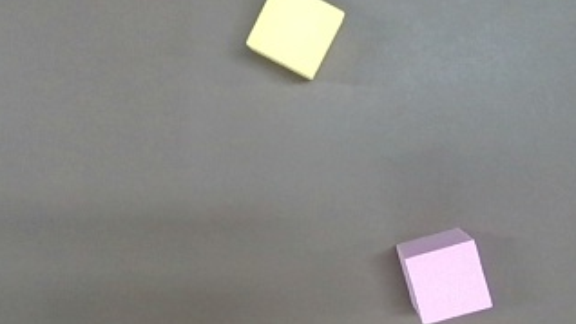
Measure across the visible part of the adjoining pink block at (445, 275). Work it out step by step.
Physical size ≈ 6.3 cm
Edge pixels: (408, 286), (481, 265)
Apparent size = sqrt((481 - 408)^2 + (286 - 265)^2) = 76 px
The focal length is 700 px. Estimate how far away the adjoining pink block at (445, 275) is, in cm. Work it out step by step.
Depth = focal length * physical size / apparent size = 700 * 6.3 / 76 = 58.0 cm
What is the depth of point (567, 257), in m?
0.638
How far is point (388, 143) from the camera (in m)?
0.637
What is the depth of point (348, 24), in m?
0.628
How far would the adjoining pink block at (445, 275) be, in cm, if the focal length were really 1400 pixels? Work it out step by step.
Depth = focal length * physical size / apparent size = 1400 * 6.3 / 76 = 116.1 cm
